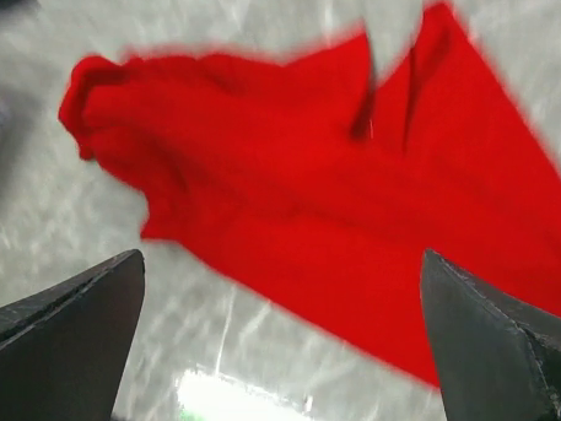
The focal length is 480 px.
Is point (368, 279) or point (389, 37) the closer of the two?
point (368, 279)

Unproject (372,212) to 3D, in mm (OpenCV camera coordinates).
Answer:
(79, 2, 413)

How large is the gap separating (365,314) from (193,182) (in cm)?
21.3

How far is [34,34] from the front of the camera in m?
0.70

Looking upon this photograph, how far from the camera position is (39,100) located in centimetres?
65.1

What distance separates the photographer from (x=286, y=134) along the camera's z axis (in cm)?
46.0

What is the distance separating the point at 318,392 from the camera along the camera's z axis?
1.296 feet

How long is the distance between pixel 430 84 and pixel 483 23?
78 mm

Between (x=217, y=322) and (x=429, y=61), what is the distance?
0.31 meters

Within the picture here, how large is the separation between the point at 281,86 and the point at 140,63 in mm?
195

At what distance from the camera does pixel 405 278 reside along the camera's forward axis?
0.38 meters

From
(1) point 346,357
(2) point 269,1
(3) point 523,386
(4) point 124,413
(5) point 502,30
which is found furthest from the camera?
(2) point 269,1

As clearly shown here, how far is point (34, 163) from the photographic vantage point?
614 mm

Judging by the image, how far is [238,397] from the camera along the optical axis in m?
0.42

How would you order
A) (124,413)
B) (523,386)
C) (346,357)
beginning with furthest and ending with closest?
(124,413) → (346,357) → (523,386)

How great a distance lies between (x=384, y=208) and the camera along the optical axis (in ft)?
1.34

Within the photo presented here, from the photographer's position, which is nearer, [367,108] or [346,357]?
[346,357]

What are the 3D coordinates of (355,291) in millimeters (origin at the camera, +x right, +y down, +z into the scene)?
(62, 67, 399)

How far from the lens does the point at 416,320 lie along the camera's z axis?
37.3cm

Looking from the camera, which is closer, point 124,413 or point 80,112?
point 124,413

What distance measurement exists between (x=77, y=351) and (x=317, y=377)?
319 mm

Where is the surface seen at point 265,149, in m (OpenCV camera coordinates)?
(-0.014, -0.058, 0.459)

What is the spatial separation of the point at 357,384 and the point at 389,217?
5.42 inches
